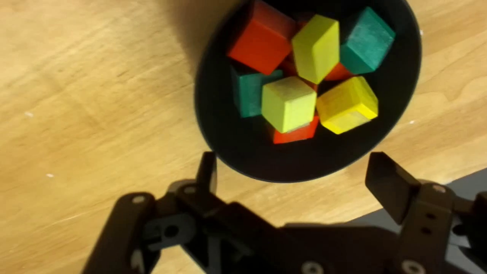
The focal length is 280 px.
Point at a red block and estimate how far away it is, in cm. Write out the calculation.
Location: (262, 46)
Edge pixels: (244, 28), (291, 53)
Span in the image = √((291 − 244)² + (53 − 28)²) = 53 px
Physical span ≈ 3.8 cm
Distance from the camera = focal length × physical span ÷ span in the image = 280 × 3.8 ÷ 53 = 20.1 cm
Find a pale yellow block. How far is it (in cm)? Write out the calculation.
Location: (288, 104)
Edge pixels: (262, 113), (316, 95)
Span in the image = √((316 − 262)² + (113 − 95)²) = 57 px
Physical span ≈ 4.7 cm
Distance from the camera = focal length × physical span ÷ span in the image = 280 × 4.7 ÷ 57 = 23.1 cm
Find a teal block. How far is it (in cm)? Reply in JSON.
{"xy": [369, 42], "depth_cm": 20.3}
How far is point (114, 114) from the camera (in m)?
0.260
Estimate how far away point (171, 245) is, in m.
0.115
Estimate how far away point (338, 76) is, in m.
0.243
